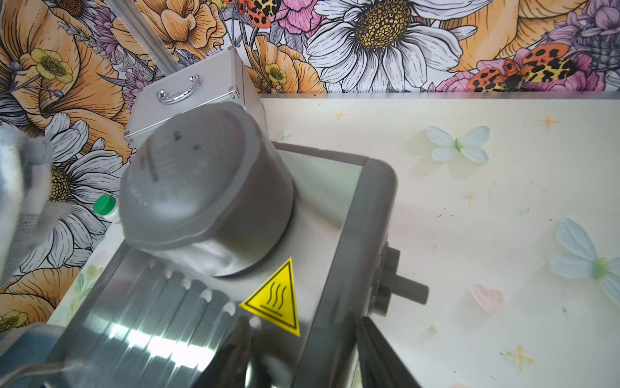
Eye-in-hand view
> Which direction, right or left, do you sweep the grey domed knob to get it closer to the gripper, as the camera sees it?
right
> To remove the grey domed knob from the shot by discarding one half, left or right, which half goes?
left
